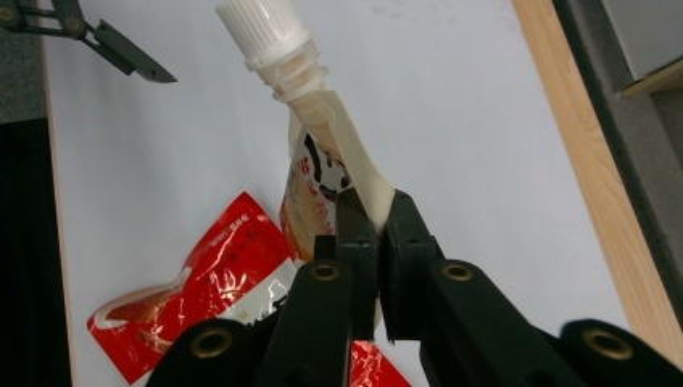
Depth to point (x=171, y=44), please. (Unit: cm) 32.9 centimeters.
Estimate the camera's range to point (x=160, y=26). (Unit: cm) 33.1 centimeters.
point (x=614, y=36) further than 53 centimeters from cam Yes.
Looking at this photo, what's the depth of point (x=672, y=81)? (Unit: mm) 1223 millimeters.
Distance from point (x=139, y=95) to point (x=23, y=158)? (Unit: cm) 19.1 centimeters.
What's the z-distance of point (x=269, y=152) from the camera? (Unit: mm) 324 millimeters.
